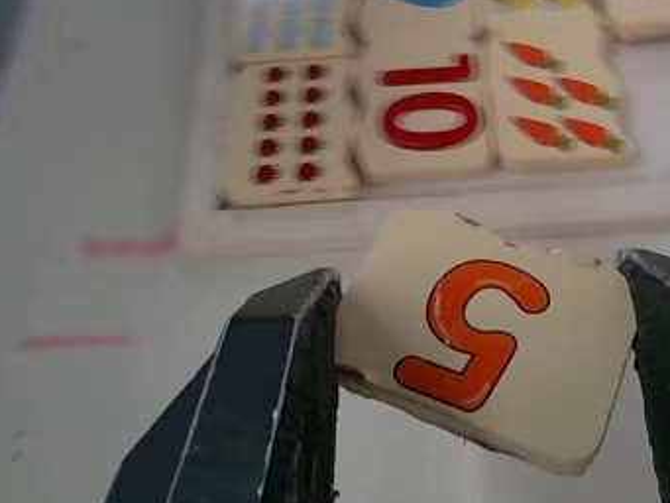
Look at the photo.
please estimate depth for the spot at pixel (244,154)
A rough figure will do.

16 cm

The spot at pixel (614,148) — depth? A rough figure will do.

15 cm

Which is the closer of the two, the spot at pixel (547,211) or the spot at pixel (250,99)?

the spot at pixel (547,211)

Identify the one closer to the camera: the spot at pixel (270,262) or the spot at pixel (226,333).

the spot at pixel (226,333)

